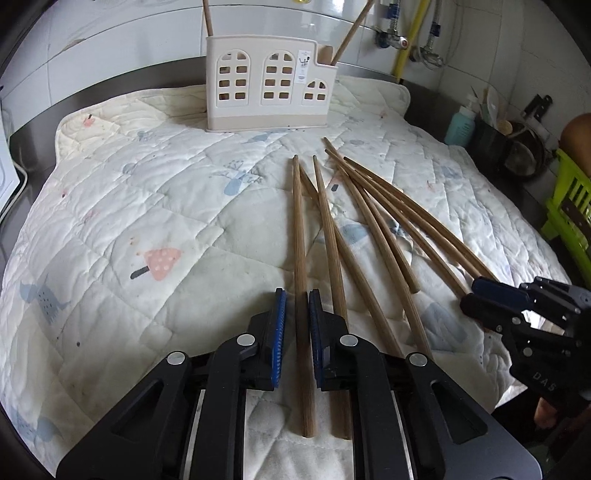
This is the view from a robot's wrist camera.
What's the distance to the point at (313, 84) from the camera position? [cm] 27.5
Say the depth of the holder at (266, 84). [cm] 25.4
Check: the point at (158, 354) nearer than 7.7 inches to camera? yes
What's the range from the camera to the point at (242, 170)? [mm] 213
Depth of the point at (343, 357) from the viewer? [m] 0.073
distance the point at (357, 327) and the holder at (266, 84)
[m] 0.302
